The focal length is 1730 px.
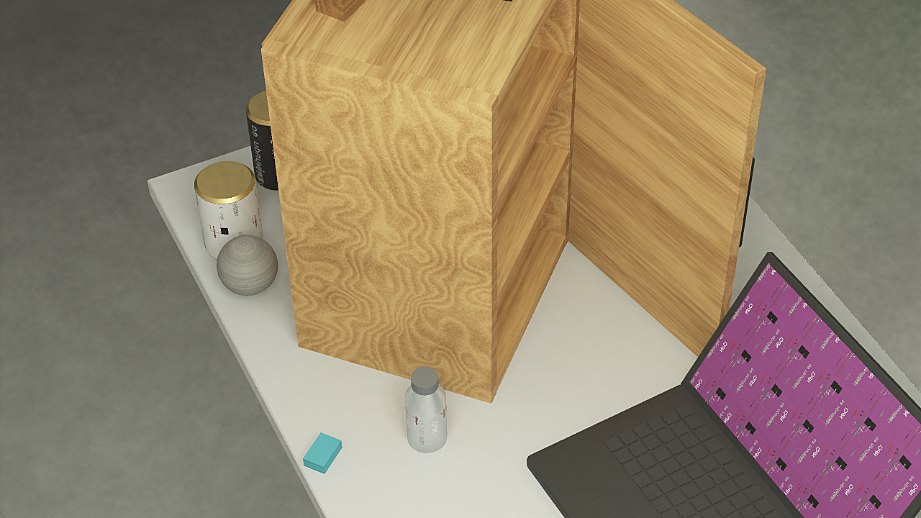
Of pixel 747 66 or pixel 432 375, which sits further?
pixel 432 375

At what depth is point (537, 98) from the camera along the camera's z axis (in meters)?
1.889

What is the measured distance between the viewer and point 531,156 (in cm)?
204.0

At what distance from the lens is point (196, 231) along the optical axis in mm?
2191

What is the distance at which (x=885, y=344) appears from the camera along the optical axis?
2.884 metres

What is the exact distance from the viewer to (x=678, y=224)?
193.6cm

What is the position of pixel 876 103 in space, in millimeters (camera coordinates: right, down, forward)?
(789, -296, 3293)

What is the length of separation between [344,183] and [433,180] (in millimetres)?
109

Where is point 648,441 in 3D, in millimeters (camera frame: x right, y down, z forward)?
(211, 204, 1941)

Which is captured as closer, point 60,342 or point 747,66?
point 747,66

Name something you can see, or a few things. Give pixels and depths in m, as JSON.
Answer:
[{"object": "can", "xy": [227, 204], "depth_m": 2.076}, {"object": "block", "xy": [322, 452], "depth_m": 1.935}]

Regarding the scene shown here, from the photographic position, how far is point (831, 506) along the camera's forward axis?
1.833 meters

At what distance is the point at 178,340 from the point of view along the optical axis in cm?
290.9

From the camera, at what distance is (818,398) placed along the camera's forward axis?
1850 millimetres

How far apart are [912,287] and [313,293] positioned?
1372 millimetres

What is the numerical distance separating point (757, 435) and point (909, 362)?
1.032 meters

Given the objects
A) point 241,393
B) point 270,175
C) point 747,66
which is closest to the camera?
point 747,66

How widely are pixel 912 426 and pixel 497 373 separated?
1.589 ft
